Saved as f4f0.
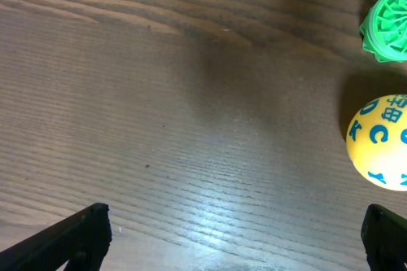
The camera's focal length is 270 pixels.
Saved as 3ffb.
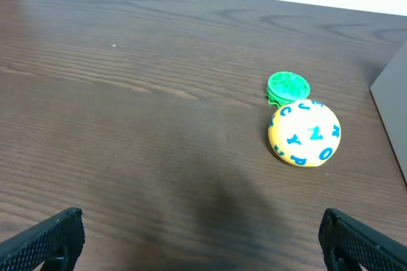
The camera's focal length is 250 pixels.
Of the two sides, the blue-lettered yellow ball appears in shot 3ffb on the right.
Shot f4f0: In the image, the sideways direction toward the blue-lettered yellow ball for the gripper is right.
